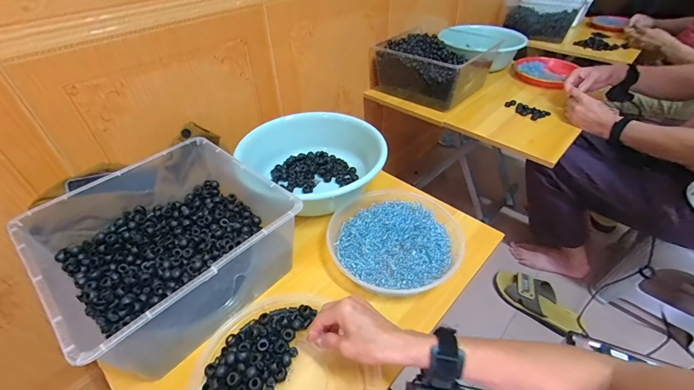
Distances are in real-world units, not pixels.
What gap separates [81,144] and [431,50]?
952mm

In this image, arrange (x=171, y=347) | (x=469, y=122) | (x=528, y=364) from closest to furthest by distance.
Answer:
(x=528, y=364) → (x=171, y=347) → (x=469, y=122)

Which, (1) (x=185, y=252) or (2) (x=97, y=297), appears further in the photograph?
(1) (x=185, y=252)

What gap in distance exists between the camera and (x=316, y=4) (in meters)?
1.003

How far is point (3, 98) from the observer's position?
47.1cm

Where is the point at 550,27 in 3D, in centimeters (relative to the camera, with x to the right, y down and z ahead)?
(85.1, -70.0, 136.7)

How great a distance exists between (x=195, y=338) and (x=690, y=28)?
1.773 m

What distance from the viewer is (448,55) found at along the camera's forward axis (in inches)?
40.50

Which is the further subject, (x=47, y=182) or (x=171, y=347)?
(x=47, y=182)

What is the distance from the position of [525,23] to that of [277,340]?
5.326 feet

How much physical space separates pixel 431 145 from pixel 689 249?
98.7 centimetres

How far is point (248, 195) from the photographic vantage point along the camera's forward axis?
57.7cm

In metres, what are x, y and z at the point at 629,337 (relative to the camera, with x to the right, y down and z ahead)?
(0.821, 0.415, 0.952)

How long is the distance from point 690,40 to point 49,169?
6.122 ft

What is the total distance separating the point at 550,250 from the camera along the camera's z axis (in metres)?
1.077

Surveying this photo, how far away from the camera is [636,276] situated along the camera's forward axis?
90.0 cm

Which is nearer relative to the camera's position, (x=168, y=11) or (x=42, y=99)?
(x=42, y=99)

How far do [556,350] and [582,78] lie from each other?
32.25 inches

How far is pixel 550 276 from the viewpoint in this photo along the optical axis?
1.061 metres

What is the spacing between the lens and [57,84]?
0.505 m

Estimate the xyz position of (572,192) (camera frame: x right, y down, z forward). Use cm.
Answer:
(62.0, -0.7, 89.8)

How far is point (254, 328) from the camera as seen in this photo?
0.457m

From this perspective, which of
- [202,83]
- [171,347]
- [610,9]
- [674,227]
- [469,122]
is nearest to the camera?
[171,347]
